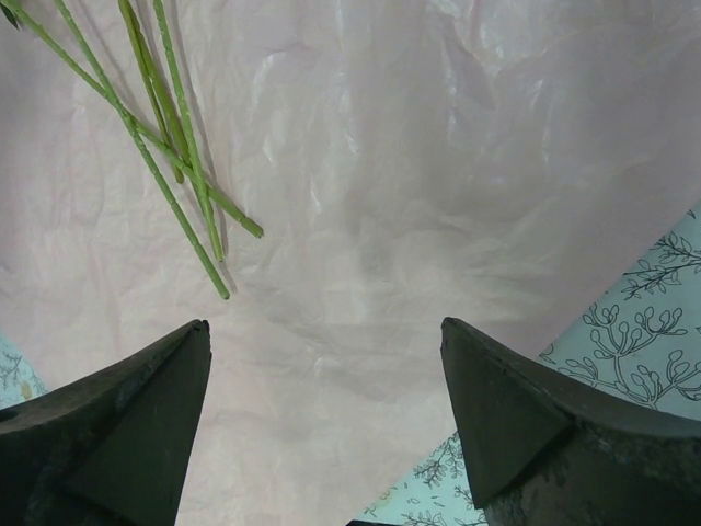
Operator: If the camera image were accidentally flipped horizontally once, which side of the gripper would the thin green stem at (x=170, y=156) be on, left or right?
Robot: right
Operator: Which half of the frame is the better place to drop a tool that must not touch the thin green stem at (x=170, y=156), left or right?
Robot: right
